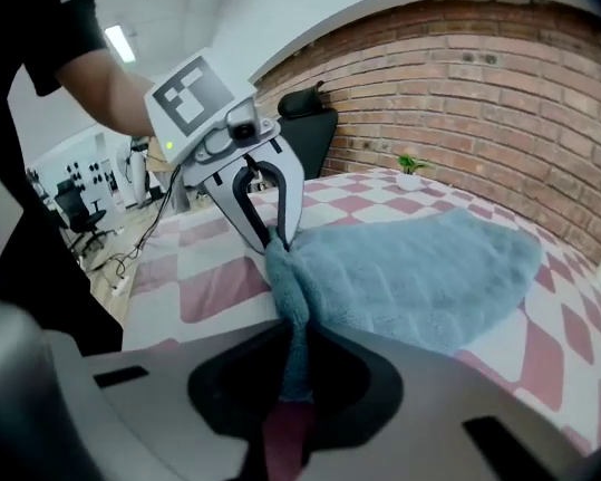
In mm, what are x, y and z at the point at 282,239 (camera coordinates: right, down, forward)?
(-18, -1, 168)

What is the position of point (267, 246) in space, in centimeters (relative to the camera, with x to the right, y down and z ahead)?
(-3.4, 0.6, 16.7)

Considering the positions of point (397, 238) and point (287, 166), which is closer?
point (287, 166)

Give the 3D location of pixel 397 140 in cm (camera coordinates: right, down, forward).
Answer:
(37.9, -39.5, 54.5)

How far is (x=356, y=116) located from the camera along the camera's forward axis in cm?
65.0

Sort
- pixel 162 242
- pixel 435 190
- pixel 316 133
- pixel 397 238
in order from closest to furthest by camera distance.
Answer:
pixel 397 238, pixel 162 242, pixel 435 190, pixel 316 133

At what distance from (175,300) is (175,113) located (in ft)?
0.563

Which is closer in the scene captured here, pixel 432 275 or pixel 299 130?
pixel 432 275

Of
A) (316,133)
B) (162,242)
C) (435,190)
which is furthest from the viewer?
(316,133)

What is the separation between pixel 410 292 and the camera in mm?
130

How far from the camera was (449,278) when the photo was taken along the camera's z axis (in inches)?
5.24

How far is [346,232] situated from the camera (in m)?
0.200

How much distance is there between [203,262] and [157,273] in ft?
0.215

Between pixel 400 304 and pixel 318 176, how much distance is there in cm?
75.2

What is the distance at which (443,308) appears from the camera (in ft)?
0.377

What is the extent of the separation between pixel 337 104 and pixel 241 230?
35.31 inches

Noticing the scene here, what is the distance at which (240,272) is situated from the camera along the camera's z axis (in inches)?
6.88

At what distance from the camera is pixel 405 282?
5.42 inches

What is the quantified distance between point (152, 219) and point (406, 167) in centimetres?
327.6

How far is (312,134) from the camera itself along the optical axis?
73.6 centimetres

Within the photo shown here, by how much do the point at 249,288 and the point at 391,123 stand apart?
75.4 centimetres

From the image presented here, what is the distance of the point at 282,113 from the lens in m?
0.849

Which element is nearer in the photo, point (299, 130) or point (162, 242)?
point (162, 242)
